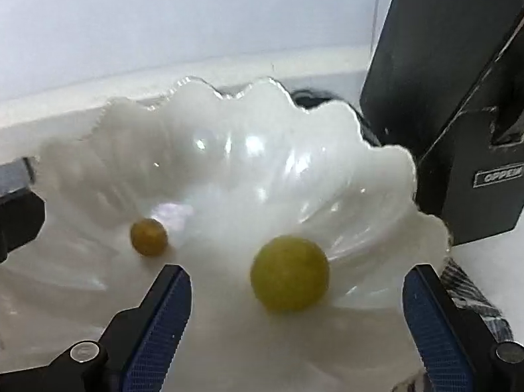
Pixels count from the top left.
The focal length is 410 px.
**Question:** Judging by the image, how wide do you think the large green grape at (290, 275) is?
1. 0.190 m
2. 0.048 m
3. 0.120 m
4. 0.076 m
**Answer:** 2

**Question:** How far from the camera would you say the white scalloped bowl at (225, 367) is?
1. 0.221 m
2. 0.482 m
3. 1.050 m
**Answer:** 1

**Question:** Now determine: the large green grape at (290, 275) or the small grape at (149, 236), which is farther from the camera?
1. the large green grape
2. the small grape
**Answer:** 2

